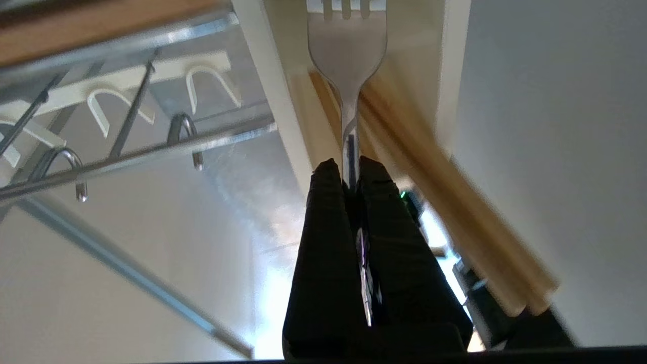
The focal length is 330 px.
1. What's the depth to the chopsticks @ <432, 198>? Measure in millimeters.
It's 156 mm away.
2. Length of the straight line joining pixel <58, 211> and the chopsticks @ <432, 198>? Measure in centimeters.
Close to 40.6 cm.
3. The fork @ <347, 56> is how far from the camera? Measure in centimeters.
Roughly 11.6 cm.
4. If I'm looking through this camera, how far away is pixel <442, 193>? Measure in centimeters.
I'd say 15.0 cm.
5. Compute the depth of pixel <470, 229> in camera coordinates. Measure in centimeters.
That's 14.1 cm.
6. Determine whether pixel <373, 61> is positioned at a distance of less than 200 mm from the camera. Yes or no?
Yes.
